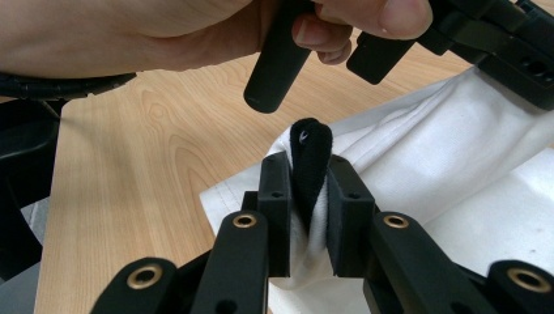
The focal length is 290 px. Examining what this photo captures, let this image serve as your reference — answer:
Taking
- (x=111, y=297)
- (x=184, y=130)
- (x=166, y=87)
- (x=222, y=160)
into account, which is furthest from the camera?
(x=166, y=87)

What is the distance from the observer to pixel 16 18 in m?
0.102

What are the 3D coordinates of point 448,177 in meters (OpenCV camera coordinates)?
(0.059, 0.007, 0.097)

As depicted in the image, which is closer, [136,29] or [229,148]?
[136,29]

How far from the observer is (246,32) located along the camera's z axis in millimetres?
136

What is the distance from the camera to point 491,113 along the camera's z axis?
0.107m

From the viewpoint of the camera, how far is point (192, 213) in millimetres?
214

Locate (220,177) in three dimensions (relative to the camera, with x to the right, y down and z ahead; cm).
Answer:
(-4.7, 1.7, 23.8)

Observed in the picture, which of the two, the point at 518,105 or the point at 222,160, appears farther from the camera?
the point at 222,160

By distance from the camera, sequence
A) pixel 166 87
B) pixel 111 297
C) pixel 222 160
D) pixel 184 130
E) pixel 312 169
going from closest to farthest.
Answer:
pixel 111 297, pixel 312 169, pixel 222 160, pixel 184 130, pixel 166 87

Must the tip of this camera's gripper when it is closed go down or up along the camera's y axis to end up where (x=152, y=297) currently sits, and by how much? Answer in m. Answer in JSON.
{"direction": "down", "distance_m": 0.018}

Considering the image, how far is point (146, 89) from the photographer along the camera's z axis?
16.37 inches

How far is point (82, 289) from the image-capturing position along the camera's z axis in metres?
0.185

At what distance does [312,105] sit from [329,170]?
20.7 cm

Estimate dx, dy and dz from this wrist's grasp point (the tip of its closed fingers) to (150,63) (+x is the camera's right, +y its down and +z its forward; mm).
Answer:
(-64, -47, 12)

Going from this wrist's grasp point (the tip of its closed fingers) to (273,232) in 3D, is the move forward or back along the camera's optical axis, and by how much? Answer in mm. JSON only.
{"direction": "back", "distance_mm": 39}

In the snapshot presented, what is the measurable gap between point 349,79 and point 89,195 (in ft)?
0.929

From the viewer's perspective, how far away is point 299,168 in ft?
0.292

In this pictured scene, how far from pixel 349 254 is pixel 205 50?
104 millimetres

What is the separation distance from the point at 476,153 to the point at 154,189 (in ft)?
0.755

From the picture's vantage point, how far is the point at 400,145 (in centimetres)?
10.3

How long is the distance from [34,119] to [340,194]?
1.596ft

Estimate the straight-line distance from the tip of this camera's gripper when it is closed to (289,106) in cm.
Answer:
19.3

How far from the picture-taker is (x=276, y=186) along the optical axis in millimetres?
79

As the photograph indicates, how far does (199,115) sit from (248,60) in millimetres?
136

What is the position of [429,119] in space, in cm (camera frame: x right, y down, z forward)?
(5.9, -1.4, 10.8)
